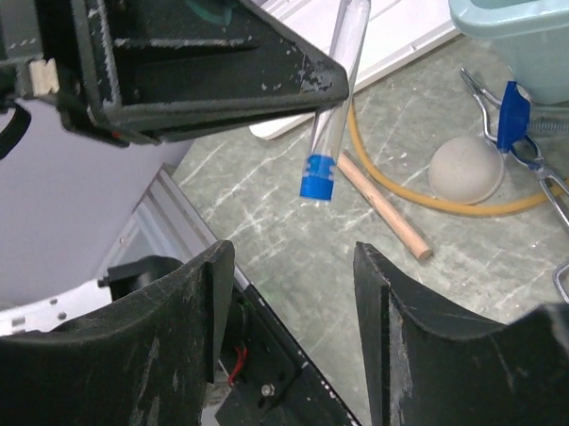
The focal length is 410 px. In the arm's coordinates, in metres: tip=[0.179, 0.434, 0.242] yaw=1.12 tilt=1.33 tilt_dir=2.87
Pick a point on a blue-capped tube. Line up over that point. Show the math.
Blue-capped tube: pixel (356, 1)
Where the gripper would land: (471, 318)
Error right in the picture ≈ 0.037 m (measured in the arm's xy plane; from this camera angle, the point appears left of the landing spot)
Error up in the picture ≈ 0.090 m
Picture right, in the arm's axes = (cos(yaw), sin(yaw)) = (cos(1.12), sin(1.12)) = (0.436, 0.900)
Picture up, in the arm's axes = (-sin(yaw), cos(yaw)) = (-0.900, 0.436)
Move = error right × picture right + error up × picture up = 0.037 × (0.436, 0.900) + 0.090 × (-0.900, 0.436) = (-0.065, 0.073) m
Target = tip + move = (0.179, 0.434) + (-0.065, 0.073) = (0.114, 0.507) m
Length of the move = √((-0.065)² + 0.073²) = 0.098 m
Lined up to begin with (within 0.02 m)? 0.098 ≥ 0.02, so no
